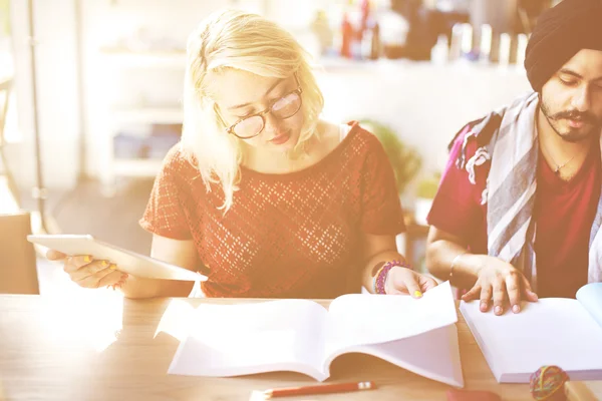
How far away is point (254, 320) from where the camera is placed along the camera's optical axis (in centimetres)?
108

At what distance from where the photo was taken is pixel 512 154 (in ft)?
4.92

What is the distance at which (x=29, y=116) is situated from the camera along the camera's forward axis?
178 inches

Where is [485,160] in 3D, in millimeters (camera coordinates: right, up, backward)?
(419, 90, -1524)

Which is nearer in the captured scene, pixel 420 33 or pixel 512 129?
pixel 512 129

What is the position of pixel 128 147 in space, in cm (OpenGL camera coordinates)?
(-113, 35, -441)

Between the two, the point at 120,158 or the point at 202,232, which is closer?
the point at 202,232

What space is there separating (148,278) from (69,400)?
1.09 feet

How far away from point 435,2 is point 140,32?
6.34 ft

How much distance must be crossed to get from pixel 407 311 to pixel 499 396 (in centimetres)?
19

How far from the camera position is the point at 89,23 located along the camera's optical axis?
454cm

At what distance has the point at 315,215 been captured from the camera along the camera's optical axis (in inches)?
58.5

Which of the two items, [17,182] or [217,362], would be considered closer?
[217,362]

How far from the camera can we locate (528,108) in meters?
1.52

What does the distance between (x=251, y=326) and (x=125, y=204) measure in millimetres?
3426

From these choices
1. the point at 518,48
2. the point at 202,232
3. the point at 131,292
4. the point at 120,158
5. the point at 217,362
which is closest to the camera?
the point at 217,362

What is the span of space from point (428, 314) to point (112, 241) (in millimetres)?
2878

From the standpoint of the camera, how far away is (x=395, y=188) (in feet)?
5.07

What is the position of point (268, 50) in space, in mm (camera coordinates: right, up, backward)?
(-65, 297, -1327)

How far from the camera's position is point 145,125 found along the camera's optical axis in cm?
474

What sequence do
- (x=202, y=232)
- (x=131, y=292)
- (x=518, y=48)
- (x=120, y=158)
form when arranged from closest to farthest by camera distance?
(x=131, y=292)
(x=202, y=232)
(x=518, y=48)
(x=120, y=158)

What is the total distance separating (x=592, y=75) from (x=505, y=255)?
1.38ft

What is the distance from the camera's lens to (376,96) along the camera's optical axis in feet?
10.5
